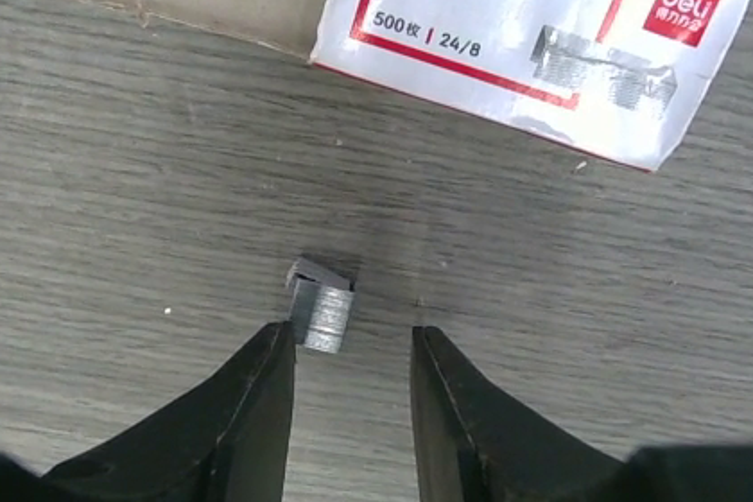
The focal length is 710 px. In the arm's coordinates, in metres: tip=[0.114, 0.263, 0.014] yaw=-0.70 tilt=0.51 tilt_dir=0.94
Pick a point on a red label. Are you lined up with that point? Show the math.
Red label: at (683, 8)
Going straight down, the gripper lands at: (352, 329)
Error right in the image ≈ 0.058 m
Error up in the image ≈ 0.067 m
Image right, in the arm's axes = (cos(yaw), sin(yaw)) = (cos(-0.70), sin(-0.70)) = (0.765, -0.644)
Image up, in the arm's axes = (-sin(yaw), cos(yaw)) = (0.644, 0.765)
Move = error right * image right + error up * image up = 0.058 * (0.765, -0.644) + 0.067 * (0.644, 0.765) = (0.088, 0.014) m
Target = tip + move = (0.114, 0.263) + (0.088, 0.014) = (0.202, 0.277) m
Length of the move = sqrt(0.088^2 + 0.014^2) = 0.089 m
Lined up (within 0.02 m)? 0.089 >= 0.02, so no
